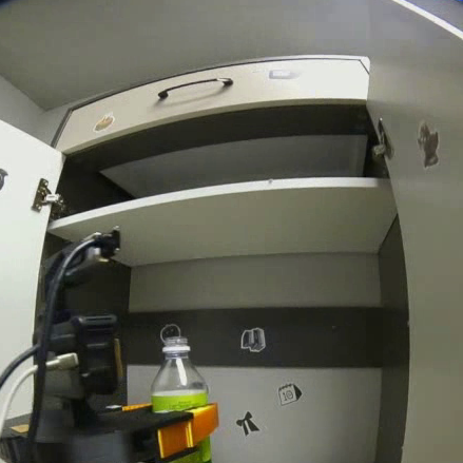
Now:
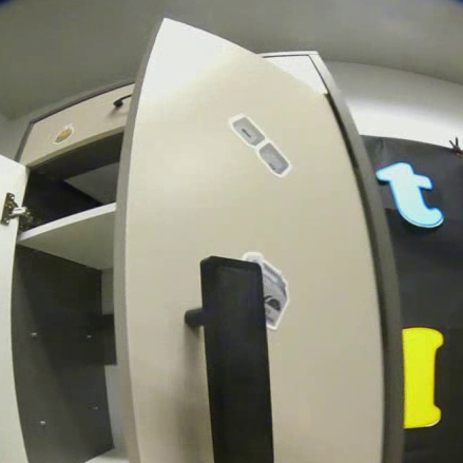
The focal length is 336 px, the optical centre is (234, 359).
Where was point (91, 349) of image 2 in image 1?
[115, 348]
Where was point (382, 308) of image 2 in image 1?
moved
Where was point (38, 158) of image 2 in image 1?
[76, 145]
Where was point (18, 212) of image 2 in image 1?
[51, 199]
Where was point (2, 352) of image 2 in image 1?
[22, 345]
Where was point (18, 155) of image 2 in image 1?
[54, 141]
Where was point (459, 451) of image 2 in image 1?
out of view
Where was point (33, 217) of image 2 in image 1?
[65, 206]
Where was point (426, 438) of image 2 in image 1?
hidden
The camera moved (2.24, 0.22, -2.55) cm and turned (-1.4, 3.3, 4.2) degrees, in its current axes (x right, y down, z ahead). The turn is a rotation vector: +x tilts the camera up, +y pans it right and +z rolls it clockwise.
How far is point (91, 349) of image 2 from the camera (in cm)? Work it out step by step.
In image 1: (115, 348)
Lens distortion: too large to triangulate
Depth ≈ 62.3 cm
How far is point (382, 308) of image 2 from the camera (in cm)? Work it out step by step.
In image 1: it moved, so can't triangulate
Depth ≈ 29.8 cm
